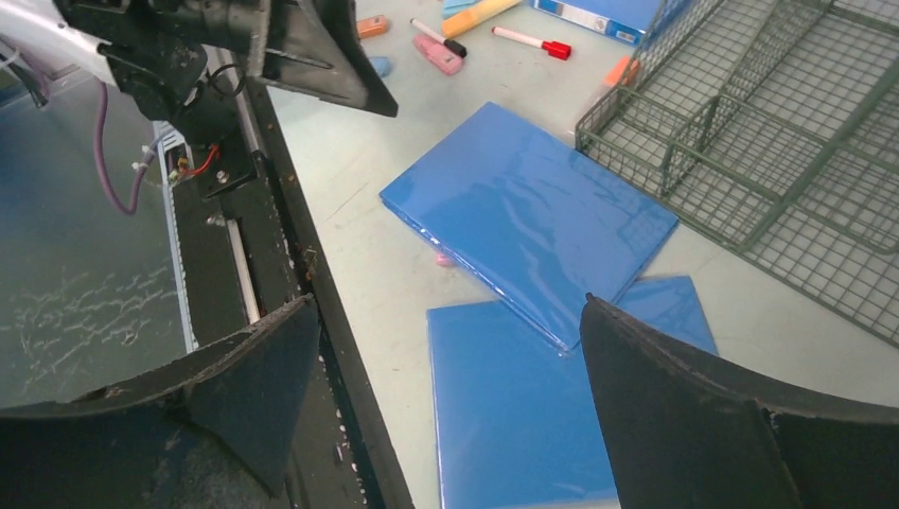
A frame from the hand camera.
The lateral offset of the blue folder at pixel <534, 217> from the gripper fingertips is 7.6 centimeters right.
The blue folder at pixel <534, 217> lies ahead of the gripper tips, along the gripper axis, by 20.5 centimeters.
